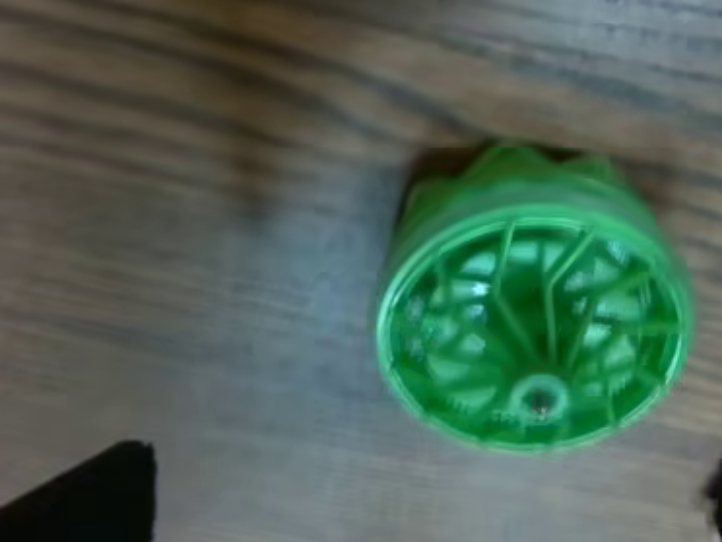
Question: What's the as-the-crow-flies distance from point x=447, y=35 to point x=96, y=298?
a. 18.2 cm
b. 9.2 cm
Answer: b.

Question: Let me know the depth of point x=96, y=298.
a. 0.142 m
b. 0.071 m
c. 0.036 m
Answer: a.

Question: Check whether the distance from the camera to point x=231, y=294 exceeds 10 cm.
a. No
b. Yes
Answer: b.

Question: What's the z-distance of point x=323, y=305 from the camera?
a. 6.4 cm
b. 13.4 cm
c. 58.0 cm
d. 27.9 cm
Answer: b.

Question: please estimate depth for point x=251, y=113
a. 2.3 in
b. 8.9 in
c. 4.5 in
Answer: c.

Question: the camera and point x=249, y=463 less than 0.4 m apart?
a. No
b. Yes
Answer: b.

